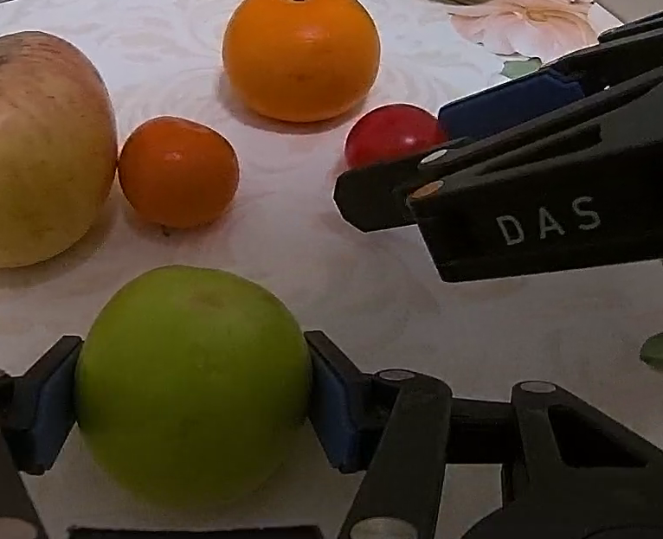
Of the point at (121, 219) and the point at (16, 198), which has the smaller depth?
point at (16, 198)
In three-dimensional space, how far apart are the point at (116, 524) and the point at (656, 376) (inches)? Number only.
5.9
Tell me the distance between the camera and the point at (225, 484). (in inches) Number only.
4.7
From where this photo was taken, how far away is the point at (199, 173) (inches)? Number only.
7.1
